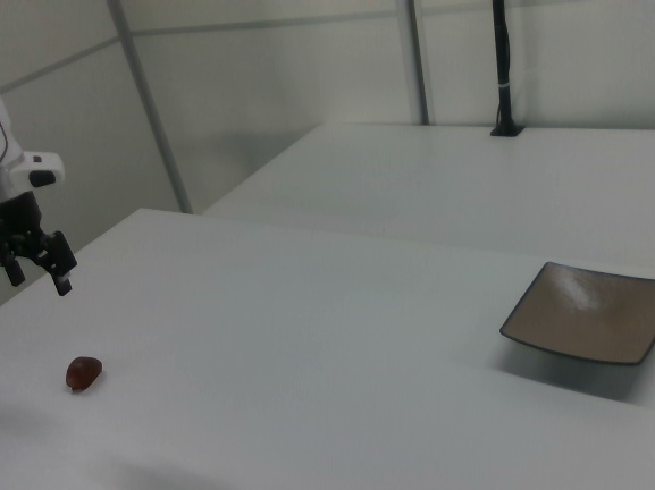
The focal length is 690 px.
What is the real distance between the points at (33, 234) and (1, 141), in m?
0.160
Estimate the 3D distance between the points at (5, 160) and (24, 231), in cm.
11.2
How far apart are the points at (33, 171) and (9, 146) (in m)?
0.042
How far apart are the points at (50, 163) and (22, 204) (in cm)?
6.9
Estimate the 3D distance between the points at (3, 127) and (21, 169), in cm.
5.8
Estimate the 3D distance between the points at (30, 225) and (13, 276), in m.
0.130
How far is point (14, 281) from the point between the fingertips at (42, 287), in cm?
4.6
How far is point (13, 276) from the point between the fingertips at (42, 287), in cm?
4.8
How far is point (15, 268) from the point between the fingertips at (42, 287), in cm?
5.2
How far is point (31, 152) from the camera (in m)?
0.975
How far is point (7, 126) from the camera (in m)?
0.910
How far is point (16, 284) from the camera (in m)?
1.066
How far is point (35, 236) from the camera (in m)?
0.983
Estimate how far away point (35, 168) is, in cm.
93.7
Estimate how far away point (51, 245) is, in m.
0.974
